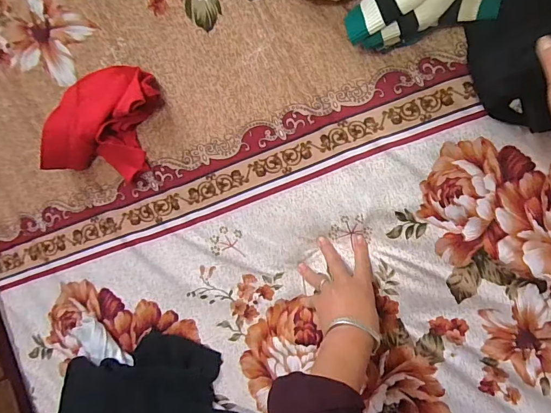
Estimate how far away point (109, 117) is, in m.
0.493
